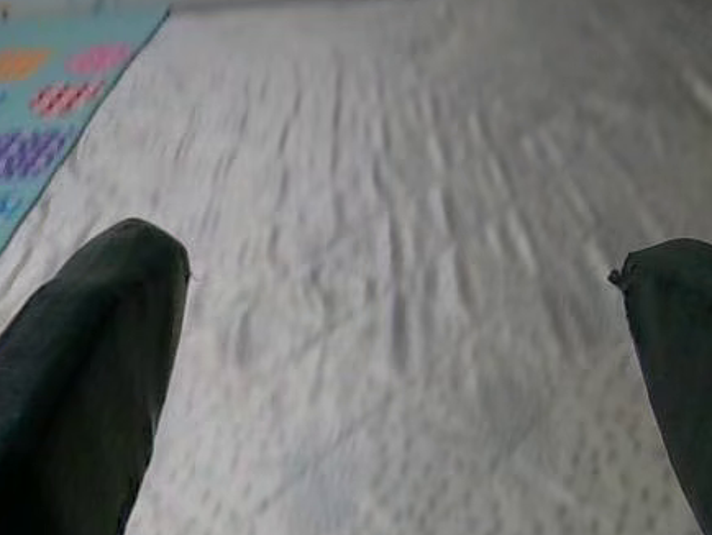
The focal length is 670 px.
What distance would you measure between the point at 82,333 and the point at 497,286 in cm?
60.8

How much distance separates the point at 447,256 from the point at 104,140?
1.894 ft

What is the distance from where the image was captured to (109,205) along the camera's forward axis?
836 mm

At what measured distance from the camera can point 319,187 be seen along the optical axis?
0.82 metres

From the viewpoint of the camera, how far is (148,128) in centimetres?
99.3

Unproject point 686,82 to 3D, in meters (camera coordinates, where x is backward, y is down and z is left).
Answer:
(-0.958, -0.270, -0.482)

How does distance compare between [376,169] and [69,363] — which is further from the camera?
[376,169]

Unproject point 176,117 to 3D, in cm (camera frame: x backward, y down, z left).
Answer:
(-101.4, -23.2, 27.7)

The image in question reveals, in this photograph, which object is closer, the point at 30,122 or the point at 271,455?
the point at 271,455

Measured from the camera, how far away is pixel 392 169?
83.7 cm

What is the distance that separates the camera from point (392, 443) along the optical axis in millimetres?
524

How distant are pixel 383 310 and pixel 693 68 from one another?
27.18 inches

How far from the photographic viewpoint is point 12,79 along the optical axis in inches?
46.48

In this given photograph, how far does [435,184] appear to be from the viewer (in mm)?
803

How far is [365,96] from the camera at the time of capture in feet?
3.31

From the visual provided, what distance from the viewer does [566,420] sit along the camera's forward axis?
0.53 metres

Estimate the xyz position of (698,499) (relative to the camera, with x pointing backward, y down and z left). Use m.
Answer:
(-0.087, 0.030, -0.044)

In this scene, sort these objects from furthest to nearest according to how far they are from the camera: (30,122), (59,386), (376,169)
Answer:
1. (30,122)
2. (376,169)
3. (59,386)

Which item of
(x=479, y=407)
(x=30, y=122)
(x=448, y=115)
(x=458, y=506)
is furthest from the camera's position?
(x=30, y=122)

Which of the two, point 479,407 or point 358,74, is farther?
point 358,74

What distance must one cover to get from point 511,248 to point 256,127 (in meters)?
0.45

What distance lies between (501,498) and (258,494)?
0.579 ft

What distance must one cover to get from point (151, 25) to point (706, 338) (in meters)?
1.43
